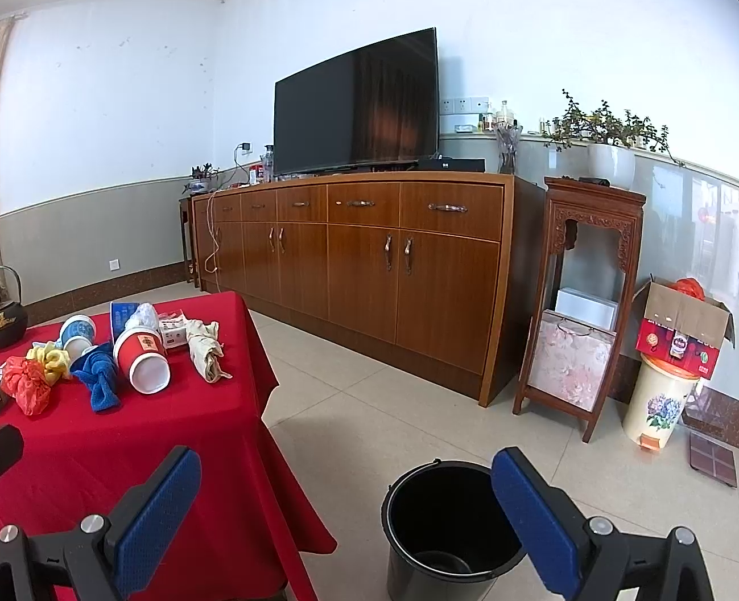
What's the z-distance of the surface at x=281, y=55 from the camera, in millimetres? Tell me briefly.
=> Along the camera's viewing axis, the surface at x=281, y=55 is 2027 millimetres out.
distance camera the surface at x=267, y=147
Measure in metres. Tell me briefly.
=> The surface at x=267, y=147 appears at a camera distance of 2.188 metres.
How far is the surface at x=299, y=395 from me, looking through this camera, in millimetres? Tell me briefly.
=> The camera sees the surface at x=299, y=395 at a depth of 1184 millimetres.
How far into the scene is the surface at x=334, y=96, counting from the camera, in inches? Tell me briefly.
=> The distance between the lens and the surface at x=334, y=96 is 64.8 inches.
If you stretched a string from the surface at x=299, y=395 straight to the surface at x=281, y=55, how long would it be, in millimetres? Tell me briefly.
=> A string stretched from the surface at x=299, y=395 to the surface at x=281, y=55 would measure 2329 millimetres.
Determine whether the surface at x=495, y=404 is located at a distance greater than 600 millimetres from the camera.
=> yes
